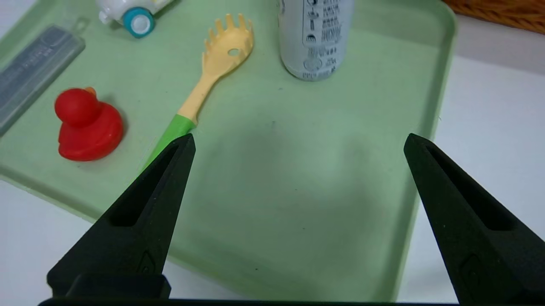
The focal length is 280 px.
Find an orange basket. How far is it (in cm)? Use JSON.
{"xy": [519, 14], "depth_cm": 22.0}
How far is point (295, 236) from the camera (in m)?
0.180
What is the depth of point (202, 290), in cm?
17.2
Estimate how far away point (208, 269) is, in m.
0.174
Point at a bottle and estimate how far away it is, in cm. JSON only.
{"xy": [315, 20], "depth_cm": 16.9}
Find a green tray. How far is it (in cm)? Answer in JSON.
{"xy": [294, 226], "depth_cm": 18.2}
